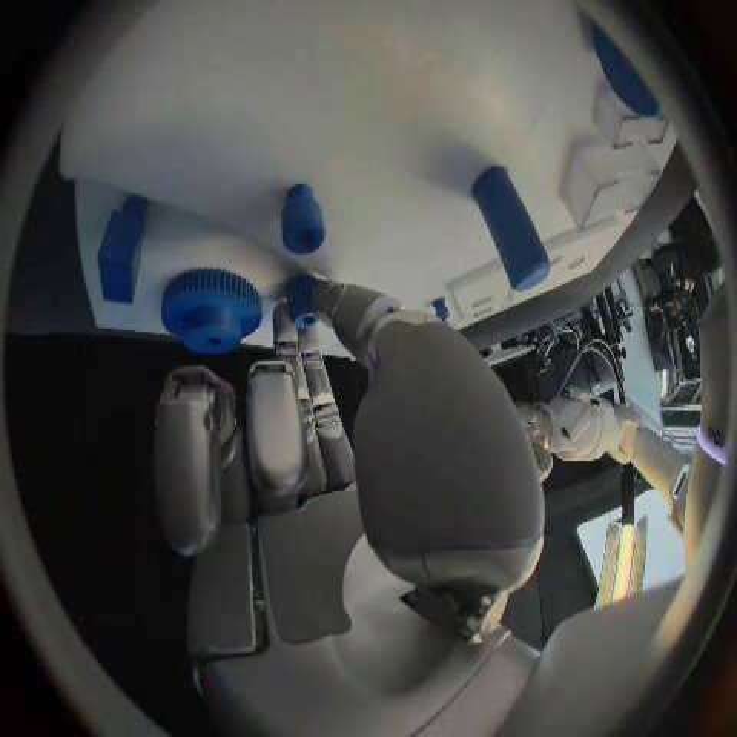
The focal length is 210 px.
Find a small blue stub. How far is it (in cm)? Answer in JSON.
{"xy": [303, 229], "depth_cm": 5.2}
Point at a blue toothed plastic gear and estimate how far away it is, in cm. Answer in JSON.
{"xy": [211, 310], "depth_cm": 8.9}
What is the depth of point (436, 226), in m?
0.087
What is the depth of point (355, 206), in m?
0.067
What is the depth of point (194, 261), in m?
0.068
